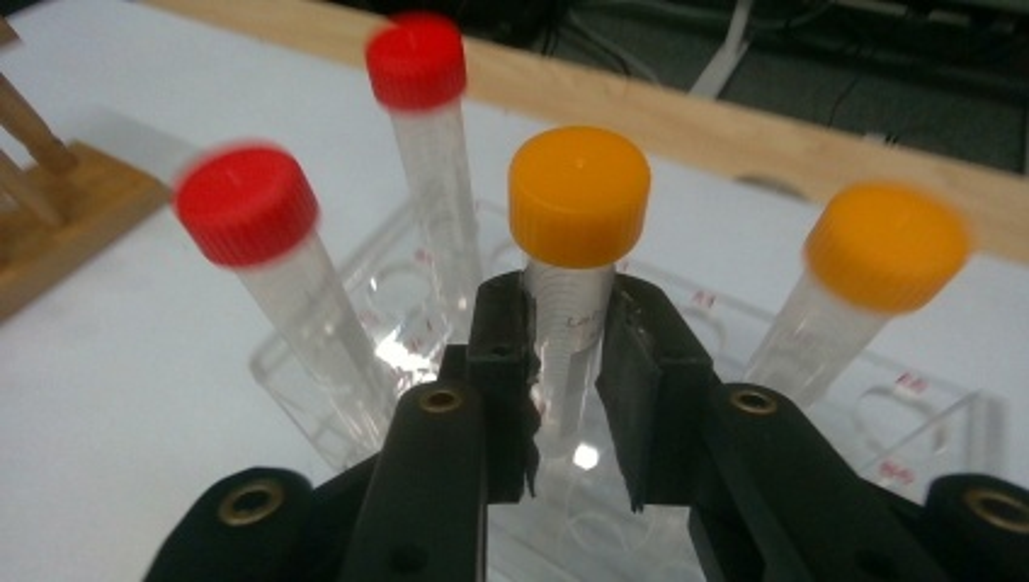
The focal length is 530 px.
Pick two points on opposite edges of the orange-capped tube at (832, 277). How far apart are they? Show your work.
Physical size ≈ 1.9 cm
Edge pixels: (804, 249), (881, 326)
Apparent size = √((881 − 804)² + (326 − 249)²) = 109 px
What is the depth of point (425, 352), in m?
0.210
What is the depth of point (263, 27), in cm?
42.6
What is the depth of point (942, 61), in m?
1.439
